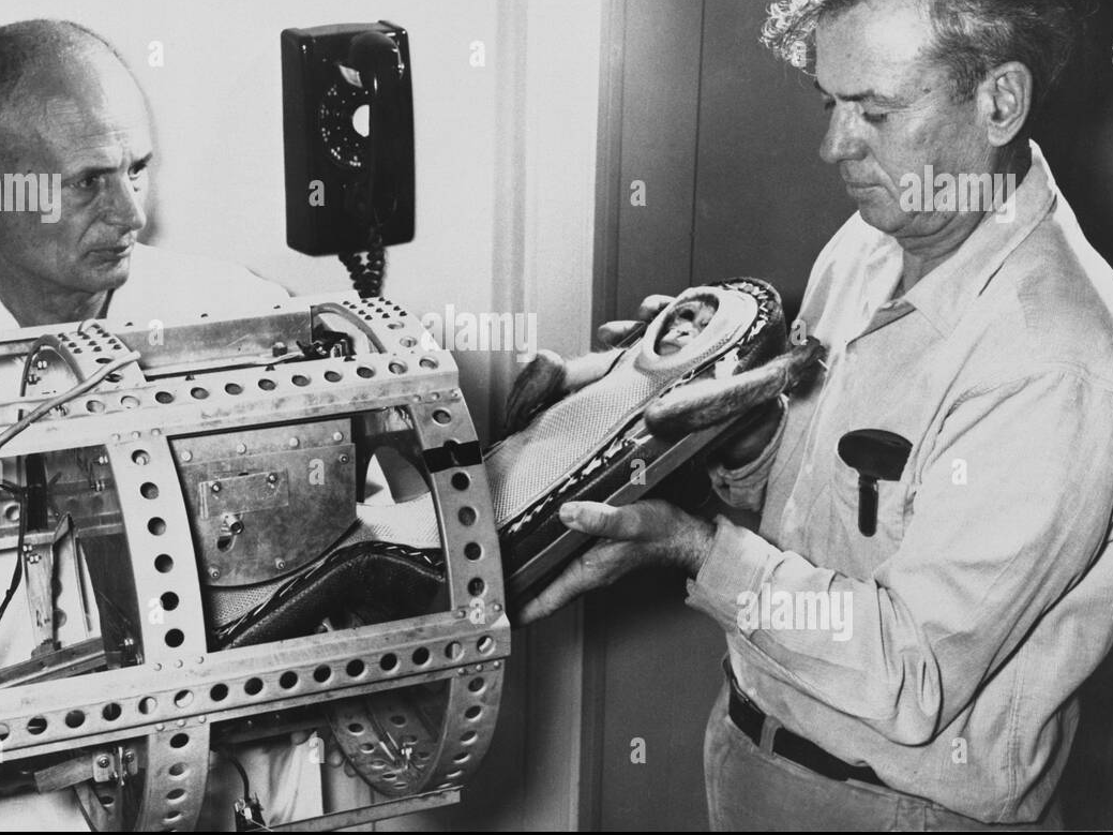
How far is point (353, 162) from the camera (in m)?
1.447
